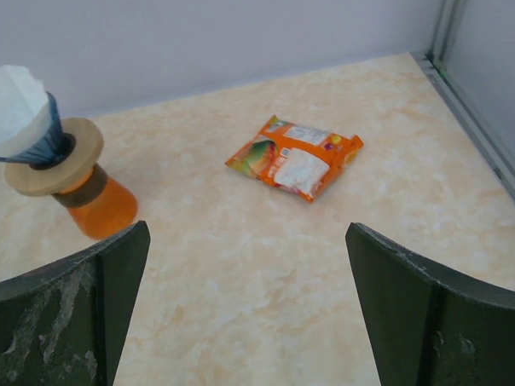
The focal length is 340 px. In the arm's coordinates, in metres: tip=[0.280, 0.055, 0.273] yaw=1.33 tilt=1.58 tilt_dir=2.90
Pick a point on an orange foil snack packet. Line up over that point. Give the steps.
Orange foil snack packet: pixel (298, 159)
Where the gripper would land: (299, 365)
Gap right in the picture ≈ 0.025 m
Gap up in the picture ≈ 0.248 m
Picture right, in the arm's axes = (cos(yaw), sin(yaw)) = (cos(1.33), sin(1.33)) = (0.238, 0.971)
Picture up, in the arm's axes = (-sin(yaw), cos(yaw)) = (-0.971, 0.238)
Move = gap right × picture right + gap up × picture up = 0.025 × (0.238, 0.971) + 0.248 × (-0.971, 0.238) = (-0.235, 0.083) m
Goal = tip + move = (0.280, 0.055) + (-0.235, 0.083) = (0.045, 0.138) m
Length of the move = √((-0.235)² + 0.083²) = 0.249 m
Lined up before the move (within 0.02 m)? 0.249 ≥ 0.02, so no
